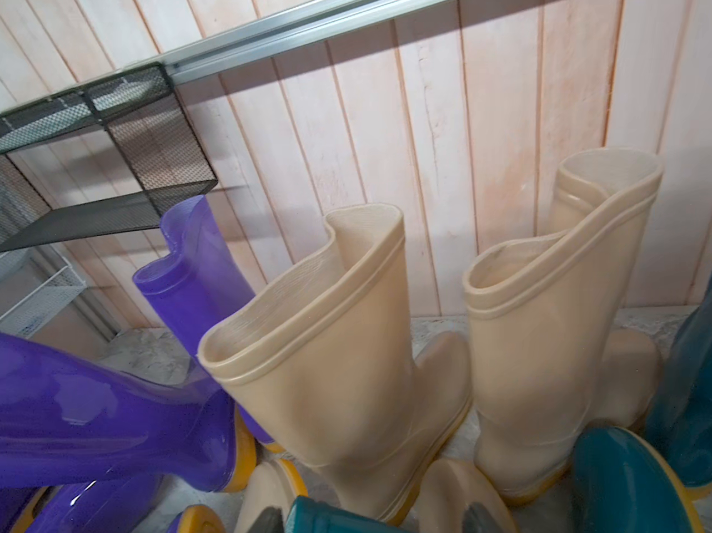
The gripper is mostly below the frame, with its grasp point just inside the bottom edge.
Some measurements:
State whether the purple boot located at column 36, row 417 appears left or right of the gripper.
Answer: Looks like left.
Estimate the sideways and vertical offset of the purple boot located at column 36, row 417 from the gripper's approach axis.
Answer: It's 30.1 cm left and 13.4 cm down.
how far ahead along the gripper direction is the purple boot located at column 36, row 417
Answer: That'd be 19.0 cm.
